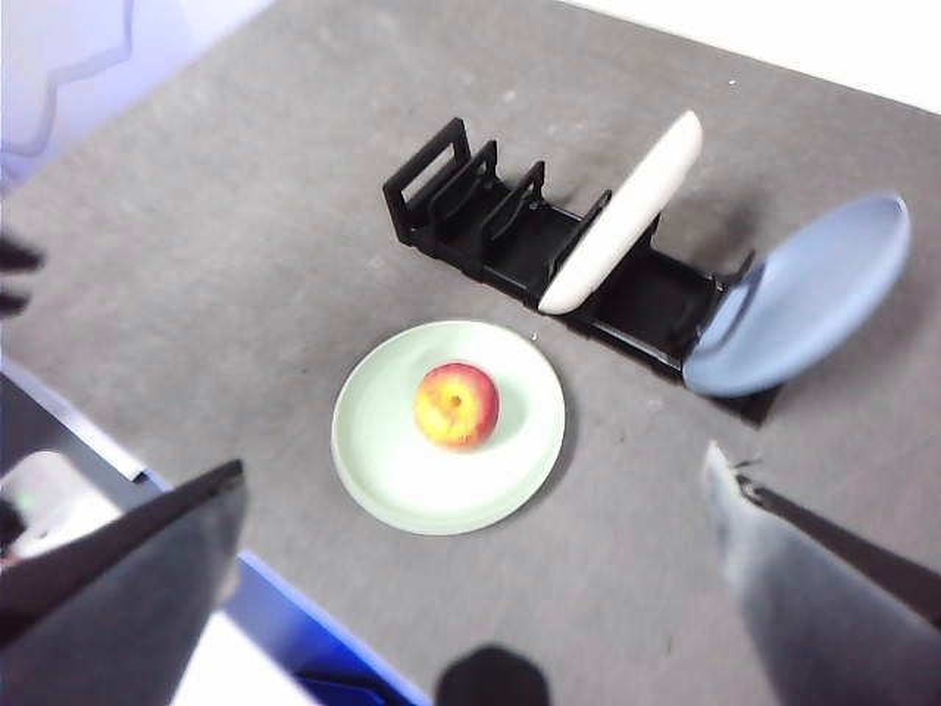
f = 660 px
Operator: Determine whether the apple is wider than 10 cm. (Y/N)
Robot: N
